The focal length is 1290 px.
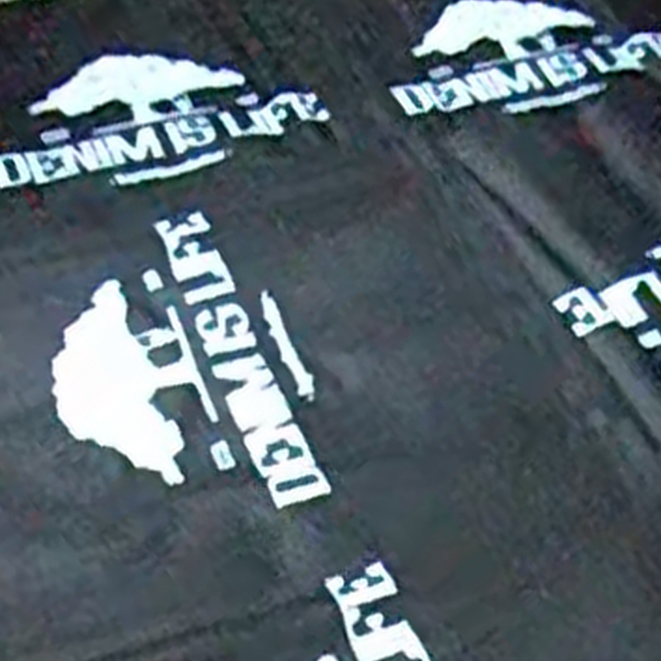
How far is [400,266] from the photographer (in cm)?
75.5

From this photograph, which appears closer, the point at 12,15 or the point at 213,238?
the point at 213,238

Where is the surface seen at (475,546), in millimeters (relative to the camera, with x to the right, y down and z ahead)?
(70, 104, 618)

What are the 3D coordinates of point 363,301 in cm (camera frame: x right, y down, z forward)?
(1.9, -1.6, 73.6)

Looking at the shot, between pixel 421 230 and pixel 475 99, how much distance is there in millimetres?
147

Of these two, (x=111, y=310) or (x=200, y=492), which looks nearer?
(x=200, y=492)

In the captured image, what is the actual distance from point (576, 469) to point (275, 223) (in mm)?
246

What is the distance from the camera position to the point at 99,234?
0.787 meters

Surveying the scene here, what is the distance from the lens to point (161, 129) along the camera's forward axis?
837mm

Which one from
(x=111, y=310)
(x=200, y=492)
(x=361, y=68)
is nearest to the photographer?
(x=200, y=492)

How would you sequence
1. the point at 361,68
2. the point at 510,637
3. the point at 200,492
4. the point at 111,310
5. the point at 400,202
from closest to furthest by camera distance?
1. the point at 510,637
2. the point at 200,492
3. the point at 111,310
4. the point at 400,202
5. the point at 361,68

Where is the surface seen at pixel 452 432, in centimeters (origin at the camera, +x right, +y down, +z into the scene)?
(6.4, 5.3, 66.7)

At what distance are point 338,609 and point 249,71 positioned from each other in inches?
16.62

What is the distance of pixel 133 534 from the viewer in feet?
2.060

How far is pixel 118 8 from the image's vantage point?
93.1 centimetres

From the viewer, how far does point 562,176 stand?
824mm

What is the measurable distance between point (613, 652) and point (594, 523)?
6.9 centimetres

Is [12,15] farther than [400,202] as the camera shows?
Yes

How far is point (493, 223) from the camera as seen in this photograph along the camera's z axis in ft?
2.576

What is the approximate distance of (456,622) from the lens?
589 mm

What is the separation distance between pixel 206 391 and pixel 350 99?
270mm

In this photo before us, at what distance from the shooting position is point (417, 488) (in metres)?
0.641

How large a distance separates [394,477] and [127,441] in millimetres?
141
